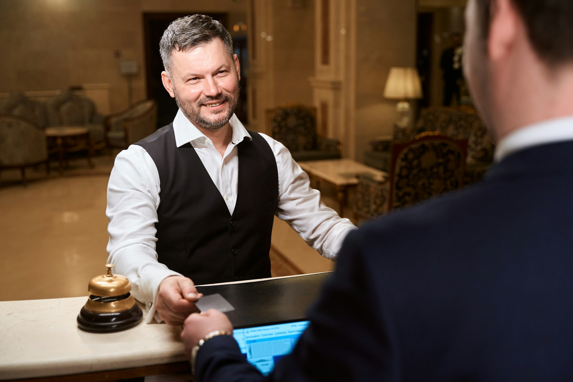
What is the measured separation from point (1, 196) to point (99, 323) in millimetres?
6647

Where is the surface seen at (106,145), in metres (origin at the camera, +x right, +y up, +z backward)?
(-3.19, 0.81, -9.48)

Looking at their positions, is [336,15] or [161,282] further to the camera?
[336,15]

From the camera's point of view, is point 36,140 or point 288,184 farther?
point 36,140

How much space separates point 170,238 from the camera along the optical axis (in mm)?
1624

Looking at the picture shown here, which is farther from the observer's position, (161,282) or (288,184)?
(288,184)

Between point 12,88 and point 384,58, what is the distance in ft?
27.0

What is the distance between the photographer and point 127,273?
1329 mm

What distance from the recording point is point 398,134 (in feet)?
22.2

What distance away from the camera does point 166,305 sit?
110cm

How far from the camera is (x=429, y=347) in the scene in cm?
53

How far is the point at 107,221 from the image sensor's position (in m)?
5.93

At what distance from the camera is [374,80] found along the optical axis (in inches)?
288

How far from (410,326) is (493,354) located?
9cm

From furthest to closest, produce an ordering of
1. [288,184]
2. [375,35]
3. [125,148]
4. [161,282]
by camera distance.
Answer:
[125,148] > [375,35] > [288,184] > [161,282]

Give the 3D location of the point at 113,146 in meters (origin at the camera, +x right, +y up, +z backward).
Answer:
(-2.98, 0.77, -9.20)

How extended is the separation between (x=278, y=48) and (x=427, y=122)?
4216 millimetres

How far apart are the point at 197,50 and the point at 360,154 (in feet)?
19.4

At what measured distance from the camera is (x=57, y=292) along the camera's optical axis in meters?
4.01

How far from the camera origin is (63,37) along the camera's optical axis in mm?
11516

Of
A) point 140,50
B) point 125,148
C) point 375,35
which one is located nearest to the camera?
point 375,35

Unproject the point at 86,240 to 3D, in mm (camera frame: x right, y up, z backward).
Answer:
(-1969, -483, -5273)

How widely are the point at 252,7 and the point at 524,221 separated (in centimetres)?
1095
